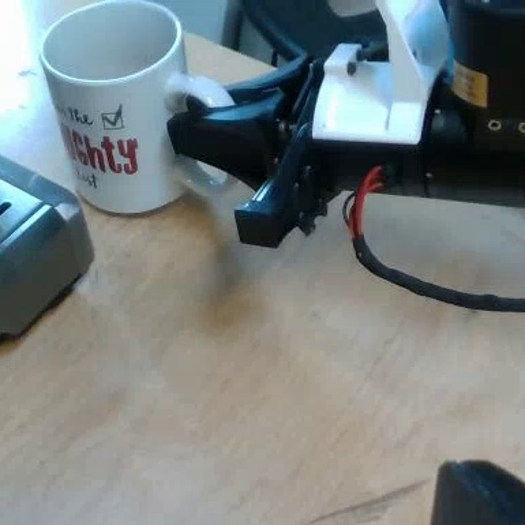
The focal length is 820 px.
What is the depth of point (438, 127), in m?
0.349
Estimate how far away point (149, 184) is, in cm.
49.2
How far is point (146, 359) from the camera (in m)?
0.442
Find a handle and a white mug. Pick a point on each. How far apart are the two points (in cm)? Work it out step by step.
Handle: at (183, 87), depth ≈ 44.5 cm
White mug: at (113, 55), depth ≈ 50.1 cm
Offset in the image plane ≈ 5.5 cm
Depth offset = 50.1 - 44.5 = 5.6 cm
Distance = √(offset in the image plane² + depth offset²) = √(5.5² + 5.6²) = 7.8 cm
